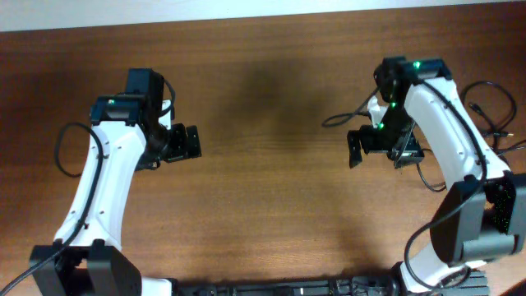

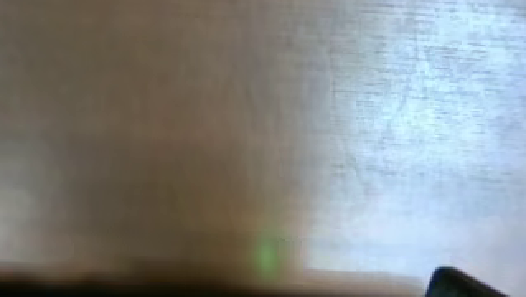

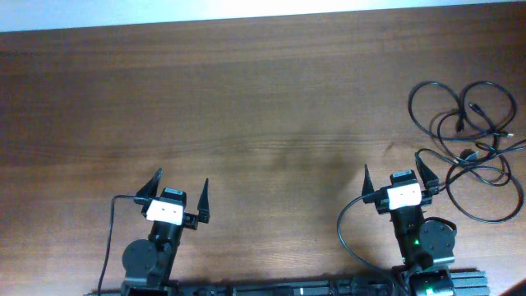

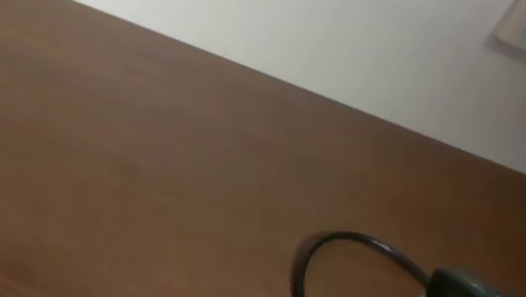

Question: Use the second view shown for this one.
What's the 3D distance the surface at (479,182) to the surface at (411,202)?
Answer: 3.0 cm.

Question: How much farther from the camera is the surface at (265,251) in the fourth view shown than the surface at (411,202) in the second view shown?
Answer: 11.7 cm.

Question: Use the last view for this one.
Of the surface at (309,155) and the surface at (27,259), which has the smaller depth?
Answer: The surface at (27,259).

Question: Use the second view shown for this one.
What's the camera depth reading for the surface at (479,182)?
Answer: 26.3 cm.

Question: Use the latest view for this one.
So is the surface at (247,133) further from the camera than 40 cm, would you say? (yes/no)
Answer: Yes.

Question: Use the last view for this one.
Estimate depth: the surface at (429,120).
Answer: 69.2 cm.

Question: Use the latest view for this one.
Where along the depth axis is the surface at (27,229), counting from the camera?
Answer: 30.2 cm.

